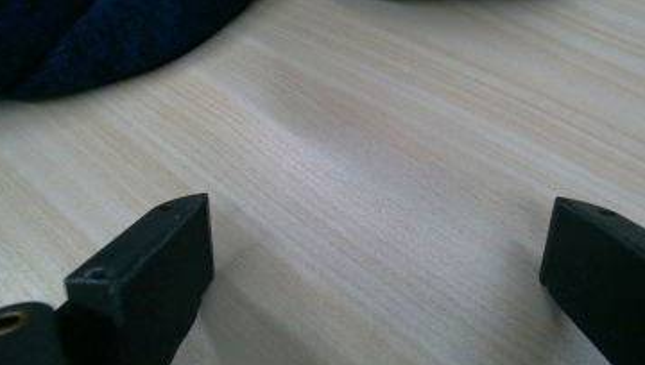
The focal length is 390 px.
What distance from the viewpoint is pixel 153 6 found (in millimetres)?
139

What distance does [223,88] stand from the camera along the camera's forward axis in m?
0.134

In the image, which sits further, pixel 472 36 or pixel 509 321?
pixel 472 36

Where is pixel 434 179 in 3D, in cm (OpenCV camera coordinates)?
(3.3, -0.1, 11.5)

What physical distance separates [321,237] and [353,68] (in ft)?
0.206

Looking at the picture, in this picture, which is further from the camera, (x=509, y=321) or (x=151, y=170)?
(x=151, y=170)

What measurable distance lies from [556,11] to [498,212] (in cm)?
9.3

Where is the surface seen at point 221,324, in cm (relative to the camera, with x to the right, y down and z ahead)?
(-2.5, 3.6, 9.8)

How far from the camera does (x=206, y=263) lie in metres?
0.095

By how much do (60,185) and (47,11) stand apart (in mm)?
61

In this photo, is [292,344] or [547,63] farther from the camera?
[547,63]

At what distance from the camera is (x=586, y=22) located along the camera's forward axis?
143mm

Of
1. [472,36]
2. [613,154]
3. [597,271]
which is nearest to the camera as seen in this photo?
[597,271]

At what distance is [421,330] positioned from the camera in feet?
0.313

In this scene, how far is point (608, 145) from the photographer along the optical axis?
0.118 metres

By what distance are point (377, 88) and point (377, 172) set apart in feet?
0.108

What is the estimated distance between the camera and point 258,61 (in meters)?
0.139

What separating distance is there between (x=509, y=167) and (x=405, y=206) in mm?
35

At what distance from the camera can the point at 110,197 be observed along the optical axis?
0.380ft

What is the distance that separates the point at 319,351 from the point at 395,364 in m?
0.018

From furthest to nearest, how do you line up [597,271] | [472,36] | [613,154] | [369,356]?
[472,36] > [613,154] > [369,356] > [597,271]

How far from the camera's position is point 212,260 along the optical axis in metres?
0.099

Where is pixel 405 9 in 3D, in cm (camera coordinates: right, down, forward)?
(3.2, -6.7, 15.0)
